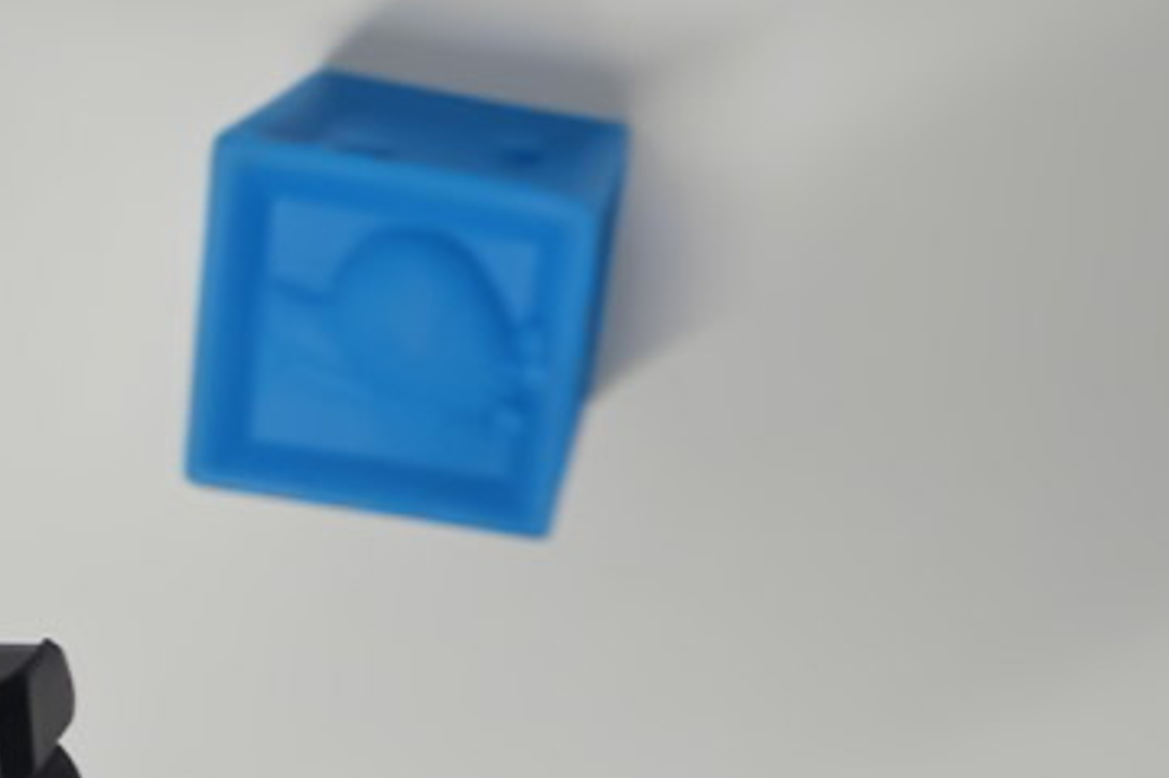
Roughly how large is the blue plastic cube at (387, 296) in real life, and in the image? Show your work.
Physical span: about 5.6 cm
Opposite edges: (206, 267), (598, 331)
Apparent span = sqrt((598 - 206)^2 + (331 - 267)^2) = 397 px
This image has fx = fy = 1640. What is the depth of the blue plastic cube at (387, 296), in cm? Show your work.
Depth = focal length * physical span / apparent span = 1640 * 5.6 / 397 = 23.1 cm
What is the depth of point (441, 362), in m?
0.239
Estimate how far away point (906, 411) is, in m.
0.294
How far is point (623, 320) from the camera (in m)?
0.290
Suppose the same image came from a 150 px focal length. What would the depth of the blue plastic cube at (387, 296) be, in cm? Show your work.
Depth = focal length * physical span / apparent span = 150 * 5.6 / 397 = 2.1 cm
